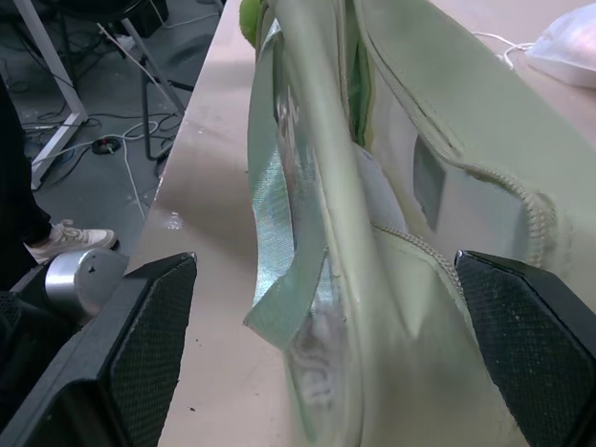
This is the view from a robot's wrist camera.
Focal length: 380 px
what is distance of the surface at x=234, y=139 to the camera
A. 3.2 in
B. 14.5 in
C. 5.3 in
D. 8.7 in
B.
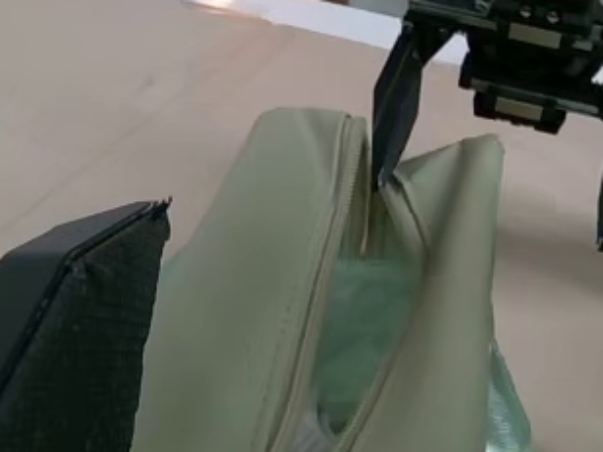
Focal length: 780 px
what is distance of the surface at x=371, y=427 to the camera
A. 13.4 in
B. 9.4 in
B.
